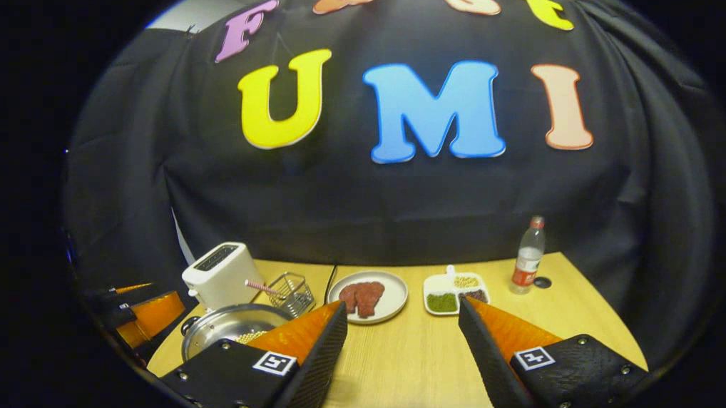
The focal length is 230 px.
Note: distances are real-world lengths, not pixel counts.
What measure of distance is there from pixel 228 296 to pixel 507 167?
83.7 centimetres

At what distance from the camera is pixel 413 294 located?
0.55 m

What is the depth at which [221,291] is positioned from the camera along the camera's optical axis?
472 mm

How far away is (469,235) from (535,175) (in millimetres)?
280

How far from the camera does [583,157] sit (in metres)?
0.41

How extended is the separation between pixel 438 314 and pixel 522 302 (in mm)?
219

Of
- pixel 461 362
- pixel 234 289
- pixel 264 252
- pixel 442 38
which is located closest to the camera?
pixel 461 362

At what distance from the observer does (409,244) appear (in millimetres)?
658

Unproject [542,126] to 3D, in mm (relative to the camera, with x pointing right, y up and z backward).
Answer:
(453, 238, -424)

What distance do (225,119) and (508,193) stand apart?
0.92 metres

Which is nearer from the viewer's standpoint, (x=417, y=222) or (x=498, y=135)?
(x=498, y=135)

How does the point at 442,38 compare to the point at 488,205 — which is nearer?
the point at 442,38

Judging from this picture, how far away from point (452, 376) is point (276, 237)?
71.0 cm

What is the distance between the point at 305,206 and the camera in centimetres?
68.5

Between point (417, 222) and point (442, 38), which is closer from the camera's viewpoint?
point (442, 38)

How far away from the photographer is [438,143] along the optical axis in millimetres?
517

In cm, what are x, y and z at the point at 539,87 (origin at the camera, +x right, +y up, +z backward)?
(43.3, 35.2, -37.9)

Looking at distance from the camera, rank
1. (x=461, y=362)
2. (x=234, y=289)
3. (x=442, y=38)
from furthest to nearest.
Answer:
(x=234, y=289) > (x=442, y=38) > (x=461, y=362)

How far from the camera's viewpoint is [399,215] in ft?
2.06

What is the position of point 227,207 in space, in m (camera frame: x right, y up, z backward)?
(-0.528, -0.013, -0.770)

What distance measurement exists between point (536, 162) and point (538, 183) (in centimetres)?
6.9

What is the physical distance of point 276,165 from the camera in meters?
0.65

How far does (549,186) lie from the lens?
48.4 cm
